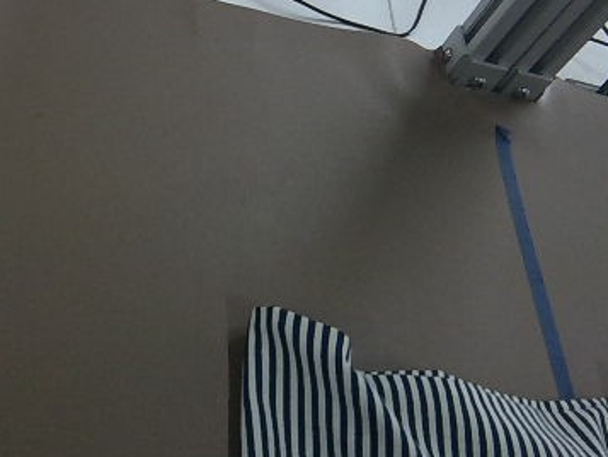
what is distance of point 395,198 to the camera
I'd estimate 44.6 cm.
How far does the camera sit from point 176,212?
Somewhere near 38.5 cm.
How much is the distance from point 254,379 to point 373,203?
Roughly 13.0 cm in a straight line.
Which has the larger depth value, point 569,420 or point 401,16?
Point 401,16 is the more distant one.
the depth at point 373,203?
Point 373,203 sits about 43.9 cm away.
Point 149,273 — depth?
Roughly 36.2 cm from the viewpoint.
